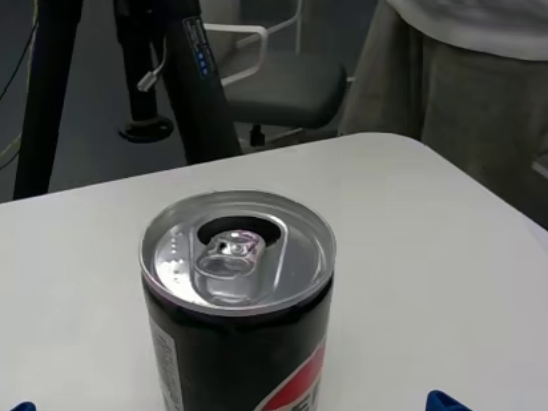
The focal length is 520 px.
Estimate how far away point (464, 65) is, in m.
0.851
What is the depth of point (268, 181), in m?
0.363
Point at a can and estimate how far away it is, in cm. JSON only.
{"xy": [238, 354], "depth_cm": 12.8}
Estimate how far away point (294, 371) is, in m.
0.140
